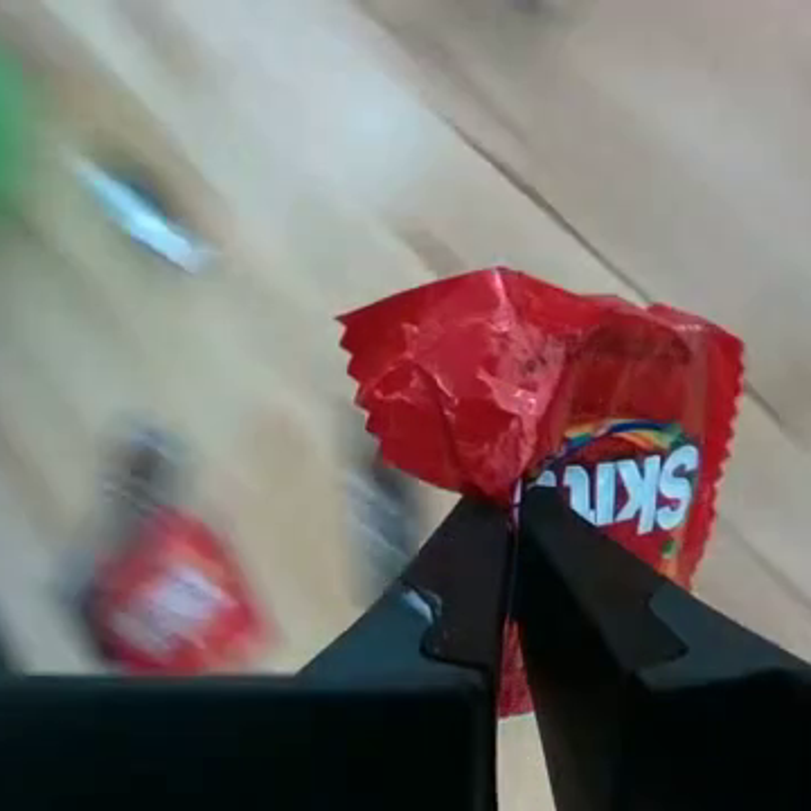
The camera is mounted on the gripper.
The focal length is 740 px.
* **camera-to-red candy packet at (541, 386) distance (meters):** 0.101
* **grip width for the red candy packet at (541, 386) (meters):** 0.032
